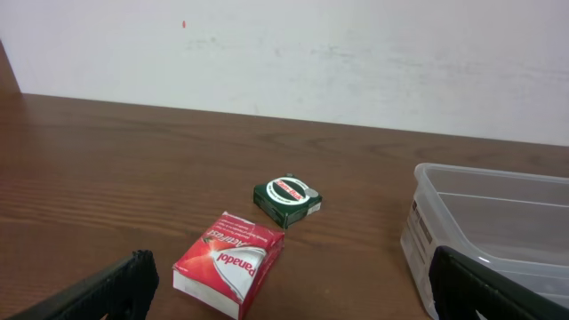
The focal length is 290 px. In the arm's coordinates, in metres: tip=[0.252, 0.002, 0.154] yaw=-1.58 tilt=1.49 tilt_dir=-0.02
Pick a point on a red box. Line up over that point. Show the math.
Red box: at (222, 268)
Spot straight below the gripper: below the picture
Offset right in the picture ≈ -0.039 m
Offset up in the picture ≈ 0.100 m
Picture right, in the arm's axes = (cos(yaw), sin(yaw)) = (cos(-1.58), sin(-1.58)) = (-0.009, -1.000)
Picture up, in the arm's axes = (-sin(yaw), cos(yaw)) = (1.000, -0.009)
Move = offset right * picture right + offset up * picture up = -0.039 * (-0.009, -1.000) + 0.100 * (1.000, -0.009) = (0.100, 0.038) m
New position = tip + move = (0.252, 0.002) + (0.100, 0.038) = (0.352, 0.040) m
Distance to move = sqrt(0.100^2 + 0.038^2) = 0.107 m
Lined up before moving (within 0.02 m)? 0.107 >= 0.02, so no
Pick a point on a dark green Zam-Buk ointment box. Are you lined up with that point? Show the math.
Dark green Zam-Buk ointment box: at (285, 198)
Spot straight below the gripper: below the picture
Offset right in the picture ≈ 0.015 m
Offset up in the picture ≈ 0.212 m
Picture right, in the arm's axes = (cos(yaw), sin(yaw)) = (cos(-1.58), sin(-1.58)) = (-0.009, -1.000)
Picture up, in the arm's axes = (-sin(yaw), cos(yaw)) = (1.000, -0.009)
Move = offset right * picture right + offset up * picture up = 0.015 * (-0.009, -1.000) + 0.212 * (1.000, -0.009) = (0.212, -0.017) m
New position = tip + move = (0.252, 0.002) + (0.212, -0.017) = (0.464, -0.015) m
Distance to move = sqrt(0.212^2 + (-0.017)^2) = 0.213 m
Lined up (within 0.02 m)? 0.213 >= 0.02, so no
